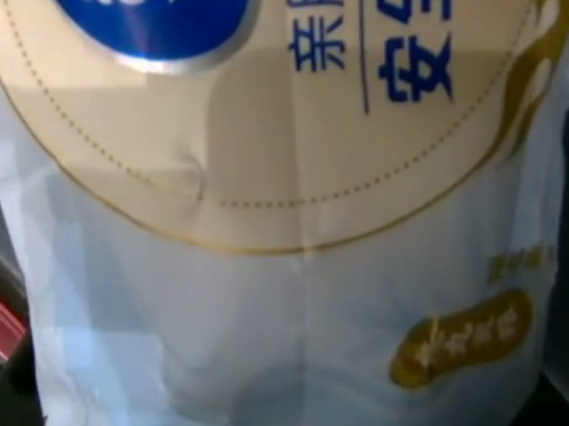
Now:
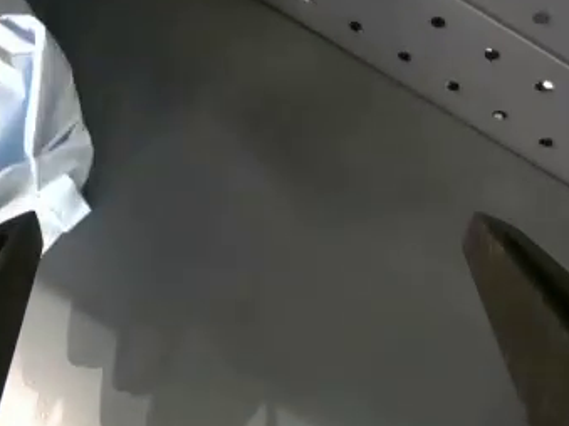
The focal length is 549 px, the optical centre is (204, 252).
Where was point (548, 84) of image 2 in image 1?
out of view
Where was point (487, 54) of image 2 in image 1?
out of view
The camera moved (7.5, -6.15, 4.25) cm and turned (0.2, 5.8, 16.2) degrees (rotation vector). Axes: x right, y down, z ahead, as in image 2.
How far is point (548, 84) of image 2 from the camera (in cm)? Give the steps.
Same point in image 1: out of view, so can't triangulate
Estimated depth ≈ 22.4 cm
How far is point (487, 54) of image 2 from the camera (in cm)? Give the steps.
Same point in image 1: out of view, so can't triangulate
Estimated depth ≈ 22.4 cm
